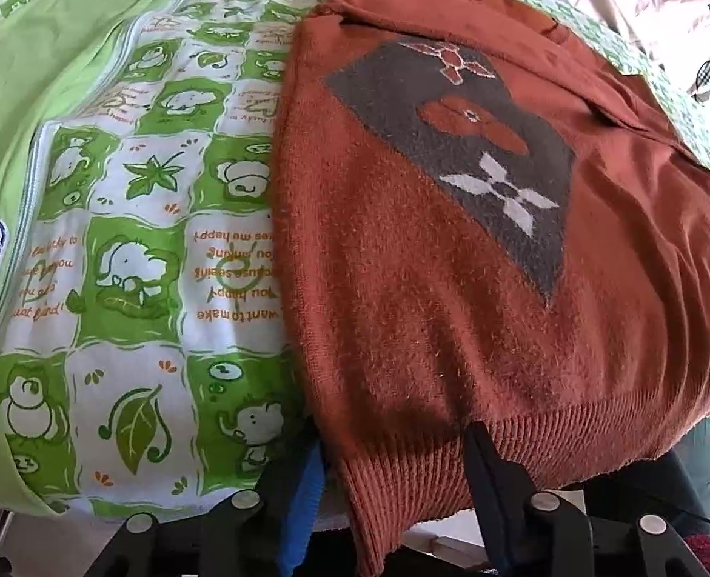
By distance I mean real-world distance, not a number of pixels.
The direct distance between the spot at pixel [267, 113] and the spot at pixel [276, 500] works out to 156 mm.
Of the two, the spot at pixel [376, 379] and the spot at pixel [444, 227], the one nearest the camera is the spot at pixel [376, 379].
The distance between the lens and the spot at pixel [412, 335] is 117 mm.
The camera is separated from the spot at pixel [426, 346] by 116 mm.
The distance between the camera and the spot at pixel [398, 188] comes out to 144 mm.
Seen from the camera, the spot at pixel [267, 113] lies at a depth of 158 mm.
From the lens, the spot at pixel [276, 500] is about 72 mm away.
